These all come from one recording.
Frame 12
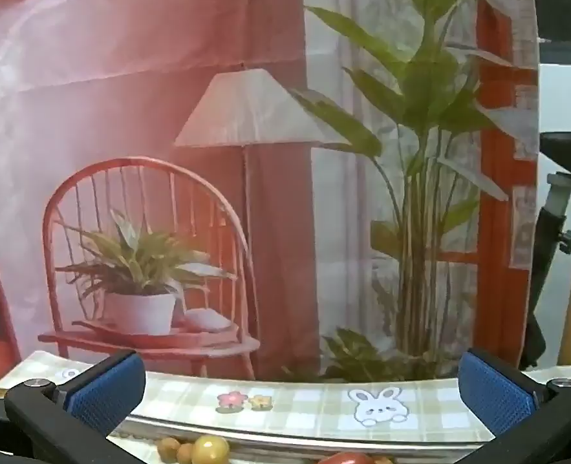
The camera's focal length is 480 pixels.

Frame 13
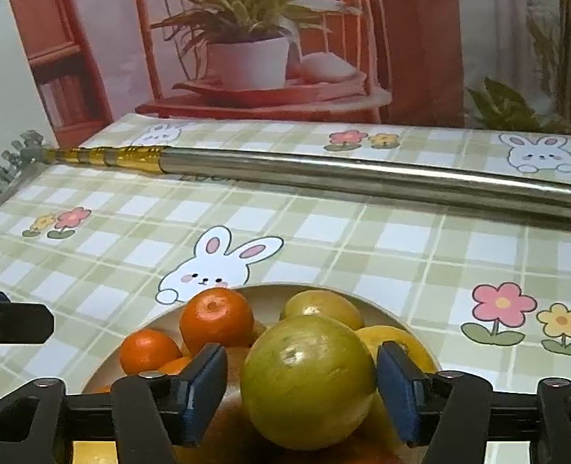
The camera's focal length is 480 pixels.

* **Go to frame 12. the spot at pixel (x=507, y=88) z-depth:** 0.723 metres
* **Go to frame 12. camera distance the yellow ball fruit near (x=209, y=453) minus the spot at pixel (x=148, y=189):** -0.329 metres
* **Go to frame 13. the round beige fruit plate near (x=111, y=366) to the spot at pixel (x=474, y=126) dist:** 0.625 metres
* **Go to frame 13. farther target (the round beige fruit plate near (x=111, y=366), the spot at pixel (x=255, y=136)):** the spot at pixel (x=255, y=136)
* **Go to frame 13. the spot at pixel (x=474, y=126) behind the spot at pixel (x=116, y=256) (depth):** 0.284 metres
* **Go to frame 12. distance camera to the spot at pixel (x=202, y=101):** 0.772 metres
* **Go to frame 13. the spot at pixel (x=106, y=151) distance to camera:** 0.565 metres
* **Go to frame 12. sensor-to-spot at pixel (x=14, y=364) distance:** 0.958 metres
